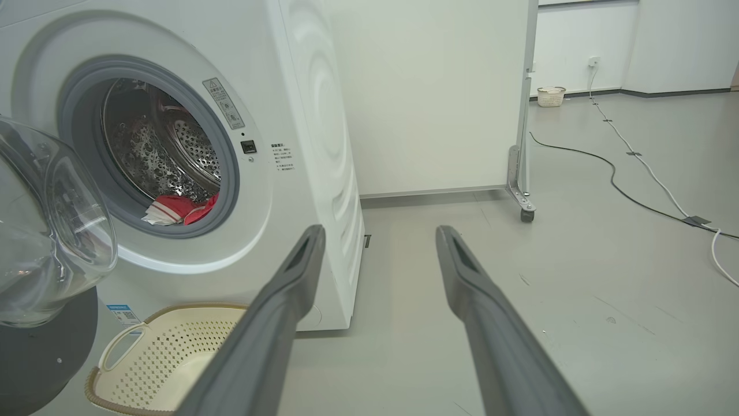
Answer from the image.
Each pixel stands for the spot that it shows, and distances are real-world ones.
Prompt: What is the distance between point (545,143) and point (648,56), measured point to point? Roughly is fine. Reply in plain English.
Response: Looks like 1504 mm.

Prompt: what is distance of point (150,360) to the camera
Roughly is fine. Reply in plain English.
Response: I'd say 607 mm.

Prompt: From point (133,289), how far is point (491,320)? Roughly is fine. Reply in plain English.
Response: It comes to 825 mm.

